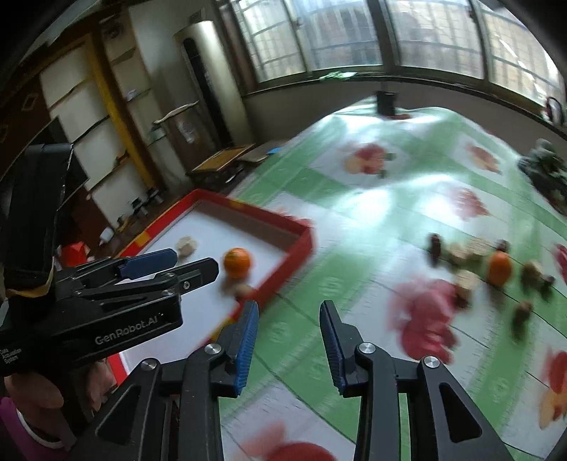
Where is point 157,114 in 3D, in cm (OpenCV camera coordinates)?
(-110.5, -119.4, 137.5)

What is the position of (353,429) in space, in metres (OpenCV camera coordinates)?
(0.051, 0.131, 0.117)

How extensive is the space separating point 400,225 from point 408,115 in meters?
0.34

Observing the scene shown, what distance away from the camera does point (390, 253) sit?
22.0 centimetres

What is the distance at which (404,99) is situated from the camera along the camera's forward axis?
2.917ft

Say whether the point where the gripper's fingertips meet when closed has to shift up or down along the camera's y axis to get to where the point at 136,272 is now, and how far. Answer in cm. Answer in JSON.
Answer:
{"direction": "up", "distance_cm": 1.9}

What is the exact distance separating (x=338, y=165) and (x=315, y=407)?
13.54 inches

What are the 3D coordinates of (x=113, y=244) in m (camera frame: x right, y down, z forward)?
(-1.447, -0.064, 1.420)

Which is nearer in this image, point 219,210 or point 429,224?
point 429,224

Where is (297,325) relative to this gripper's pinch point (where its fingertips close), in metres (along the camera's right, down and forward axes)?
(0.010, 0.031, 0.063)

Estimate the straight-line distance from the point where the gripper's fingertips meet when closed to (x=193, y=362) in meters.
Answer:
0.07

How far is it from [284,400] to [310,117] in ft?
5.61

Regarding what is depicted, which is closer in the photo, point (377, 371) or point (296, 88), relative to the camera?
point (377, 371)

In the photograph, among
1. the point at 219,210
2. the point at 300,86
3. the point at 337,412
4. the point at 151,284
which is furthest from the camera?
the point at 300,86

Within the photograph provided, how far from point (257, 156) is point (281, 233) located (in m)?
1.23

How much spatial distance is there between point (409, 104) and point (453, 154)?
96.0 cm

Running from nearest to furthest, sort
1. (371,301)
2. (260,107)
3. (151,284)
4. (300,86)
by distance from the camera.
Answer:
(151,284)
(371,301)
(300,86)
(260,107)

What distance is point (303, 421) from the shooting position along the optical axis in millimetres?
131

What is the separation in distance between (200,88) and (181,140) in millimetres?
501

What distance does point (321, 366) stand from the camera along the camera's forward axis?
0.527ft

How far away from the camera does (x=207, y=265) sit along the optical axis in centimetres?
15.3

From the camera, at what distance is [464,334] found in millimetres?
135

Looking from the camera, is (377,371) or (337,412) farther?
(337,412)

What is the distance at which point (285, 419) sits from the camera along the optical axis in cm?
13.5

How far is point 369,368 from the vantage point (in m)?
0.07

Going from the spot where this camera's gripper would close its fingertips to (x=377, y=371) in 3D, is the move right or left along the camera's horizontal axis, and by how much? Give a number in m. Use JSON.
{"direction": "right", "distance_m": 0.030}

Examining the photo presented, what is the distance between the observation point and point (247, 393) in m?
0.16
